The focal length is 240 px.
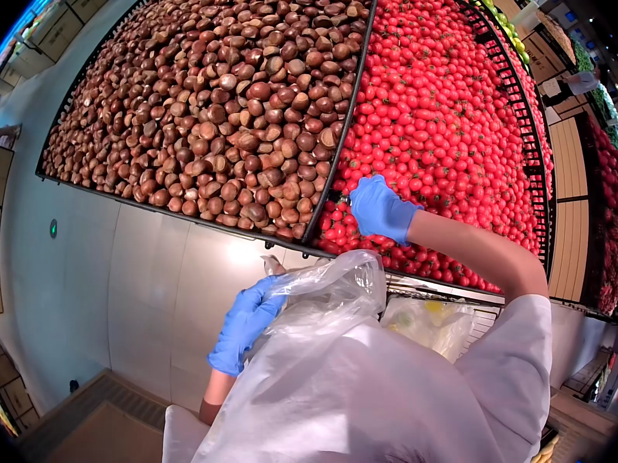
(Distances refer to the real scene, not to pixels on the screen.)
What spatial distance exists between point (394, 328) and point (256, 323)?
1.912ft

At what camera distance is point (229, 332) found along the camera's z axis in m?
0.284

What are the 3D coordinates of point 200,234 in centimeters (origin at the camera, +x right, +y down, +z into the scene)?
(-67.0, 1.4, 136.4)

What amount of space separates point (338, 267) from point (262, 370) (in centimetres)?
17.4

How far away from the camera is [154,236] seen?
4.145ft

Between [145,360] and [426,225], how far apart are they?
1.771 meters

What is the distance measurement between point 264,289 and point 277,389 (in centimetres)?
13.8

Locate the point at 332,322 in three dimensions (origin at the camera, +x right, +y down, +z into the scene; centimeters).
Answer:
(3.9, 14.8, 36.5)

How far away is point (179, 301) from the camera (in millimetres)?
1279

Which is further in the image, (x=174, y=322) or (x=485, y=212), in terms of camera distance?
(x=174, y=322)

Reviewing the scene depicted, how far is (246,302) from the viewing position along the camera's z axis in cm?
29.9

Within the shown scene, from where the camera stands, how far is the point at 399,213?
30.1cm

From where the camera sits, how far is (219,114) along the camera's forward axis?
345mm

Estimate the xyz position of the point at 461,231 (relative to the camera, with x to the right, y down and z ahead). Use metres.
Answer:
(0.190, -0.001, 0.251)

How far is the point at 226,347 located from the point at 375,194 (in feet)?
1.007

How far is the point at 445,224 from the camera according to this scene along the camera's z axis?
26.0 centimetres

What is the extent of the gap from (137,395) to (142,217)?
1.303m

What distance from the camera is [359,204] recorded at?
14.76 inches

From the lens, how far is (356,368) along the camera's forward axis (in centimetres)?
23.7
